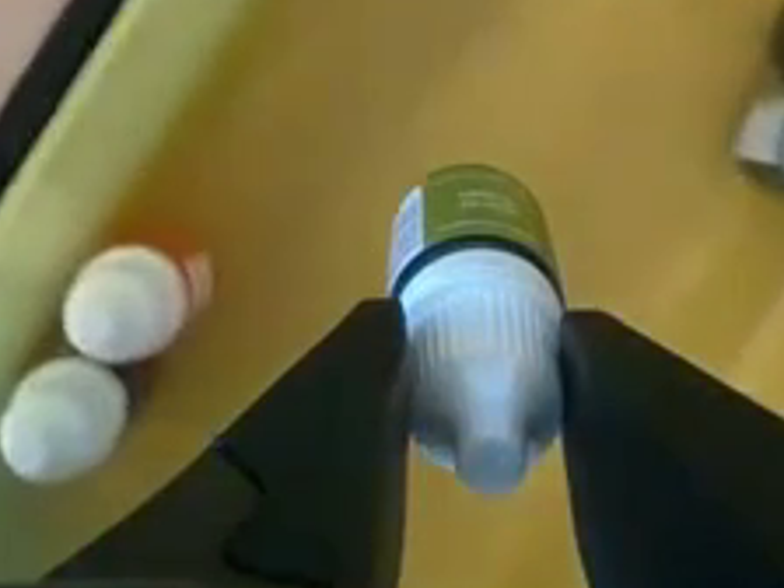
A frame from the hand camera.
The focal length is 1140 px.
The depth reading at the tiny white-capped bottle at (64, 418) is 16.8 cm.
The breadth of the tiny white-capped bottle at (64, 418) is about 1.8 cm.
